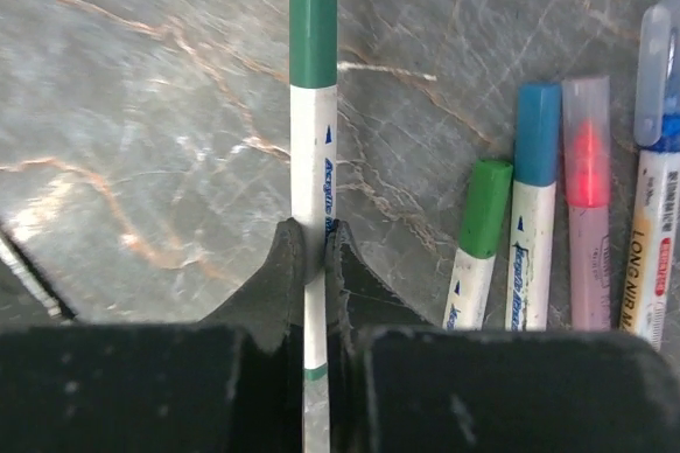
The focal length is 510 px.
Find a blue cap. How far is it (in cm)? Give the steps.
Pixel: (538, 131)
Endpoints: (534, 184), (540, 83)
Size in the image = √((540 - 534)² + (184 - 83)²) = 101 px
True size ≈ 3.0 cm
Depth = focal length × true size / size in the image = 510 × 3.0 / 101 = 15.1 cm
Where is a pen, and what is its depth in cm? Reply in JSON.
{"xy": [586, 91], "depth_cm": 14.4}
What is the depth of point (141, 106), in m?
0.181
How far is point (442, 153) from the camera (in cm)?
16.6
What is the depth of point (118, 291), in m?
0.202
